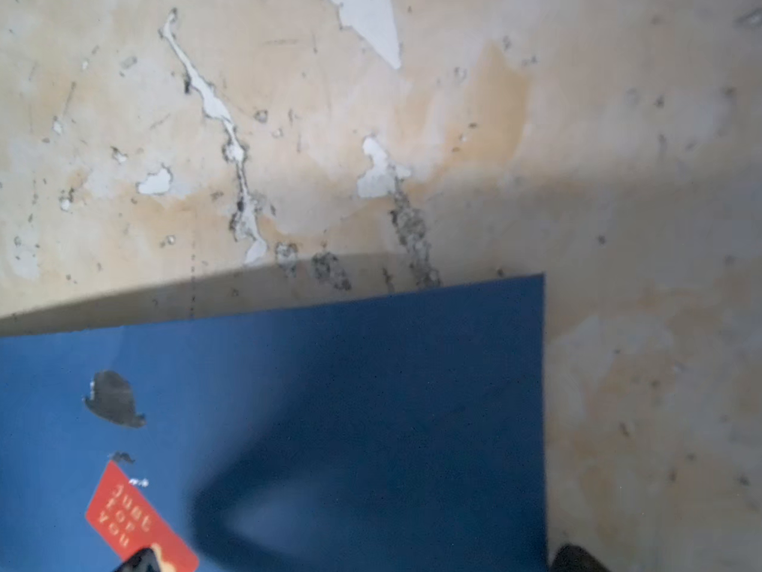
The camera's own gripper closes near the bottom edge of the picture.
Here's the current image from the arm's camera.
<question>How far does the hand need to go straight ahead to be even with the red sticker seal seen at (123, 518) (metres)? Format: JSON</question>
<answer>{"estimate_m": 0.024}</answer>
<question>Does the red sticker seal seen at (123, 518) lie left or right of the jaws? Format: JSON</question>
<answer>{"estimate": "left"}</answer>
